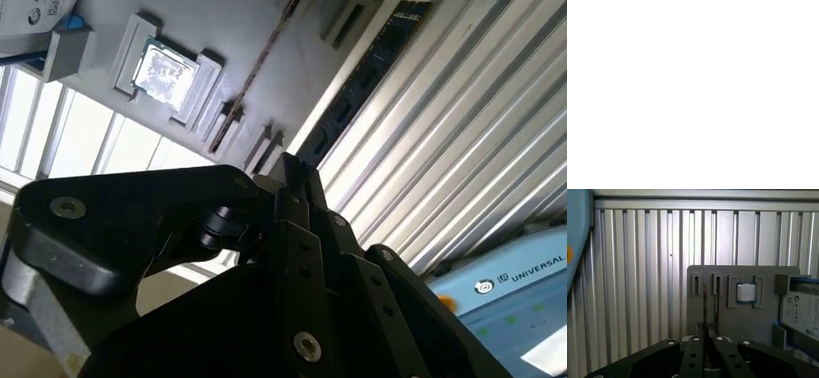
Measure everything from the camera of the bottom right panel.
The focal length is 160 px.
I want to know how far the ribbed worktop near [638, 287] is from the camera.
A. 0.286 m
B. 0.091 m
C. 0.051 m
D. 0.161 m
A.

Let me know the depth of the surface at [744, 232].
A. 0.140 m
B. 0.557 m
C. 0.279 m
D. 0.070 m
C.

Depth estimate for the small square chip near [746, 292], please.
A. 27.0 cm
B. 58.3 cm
A.

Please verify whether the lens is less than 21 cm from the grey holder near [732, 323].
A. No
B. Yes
A.

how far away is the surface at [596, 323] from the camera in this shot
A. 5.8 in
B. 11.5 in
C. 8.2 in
B.

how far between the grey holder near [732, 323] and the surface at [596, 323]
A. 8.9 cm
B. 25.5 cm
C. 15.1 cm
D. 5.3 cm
B.

